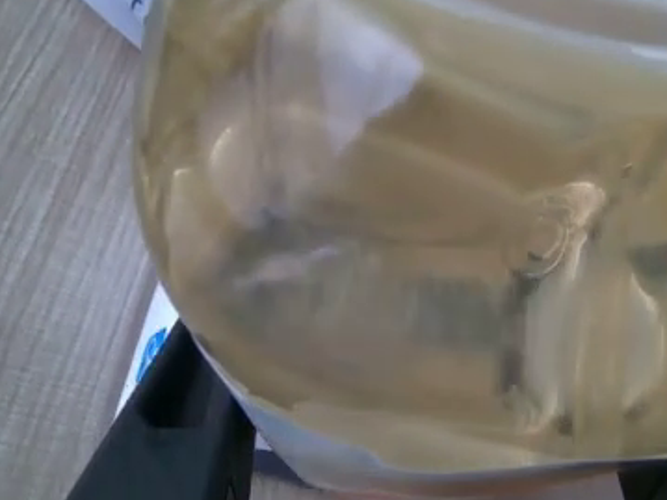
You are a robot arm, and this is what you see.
Between the surface at (51, 439) and the surface at (125, 272), the more distant from the lens is the surface at (125, 272).
The distance from the camera to the surface at (32, 471) is 19.5 centimeters.
Looking through the camera, the surface at (287, 487) is about 23.6 centimeters away.
From the viewpoint of this photo, the surface at (32, 199) is 23.4 centimeters away.
Looking through the camera, the surface at (2, 242) is about 22.1 centimeters away.
